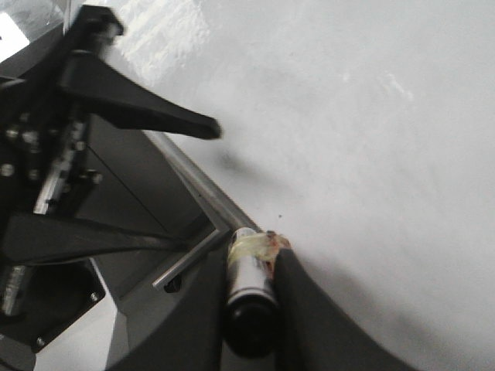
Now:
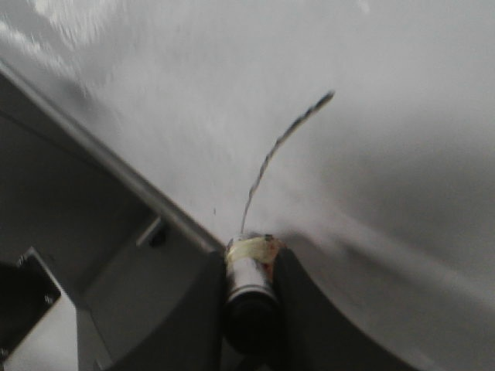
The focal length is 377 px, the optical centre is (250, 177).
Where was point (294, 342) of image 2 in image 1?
on the gripper
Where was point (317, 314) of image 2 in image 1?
on the gripper
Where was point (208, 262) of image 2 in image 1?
on the gripper
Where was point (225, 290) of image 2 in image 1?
on the gripper
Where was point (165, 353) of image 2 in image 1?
on the gripper
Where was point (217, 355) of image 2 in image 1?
on the gripper
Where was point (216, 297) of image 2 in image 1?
on the gripper
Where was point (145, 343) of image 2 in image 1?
on the gripper
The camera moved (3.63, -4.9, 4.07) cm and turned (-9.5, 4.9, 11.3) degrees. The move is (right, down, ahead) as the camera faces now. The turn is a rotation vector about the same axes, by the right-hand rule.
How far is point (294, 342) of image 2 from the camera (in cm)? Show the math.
In image 1: it moves with the camera, so can't triangulate
Estimated depth ~ 7.2 cm
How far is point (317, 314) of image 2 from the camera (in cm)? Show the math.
In image 1: it moves with the camera, so can't triangulate
Estimated depth ~ 7.8 cm
